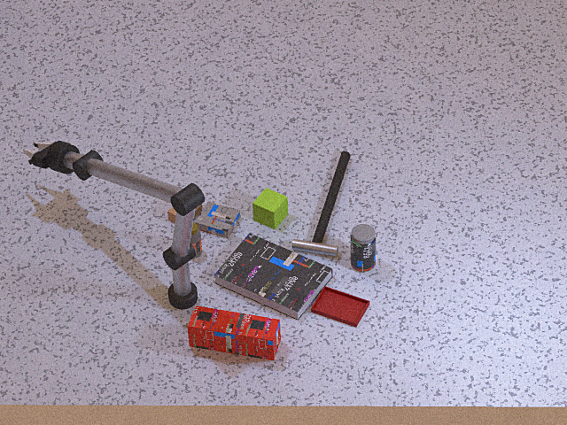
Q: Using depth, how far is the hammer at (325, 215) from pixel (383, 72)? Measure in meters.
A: 0.56
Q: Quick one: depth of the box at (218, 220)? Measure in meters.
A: 5.40
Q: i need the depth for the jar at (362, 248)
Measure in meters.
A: 5.23
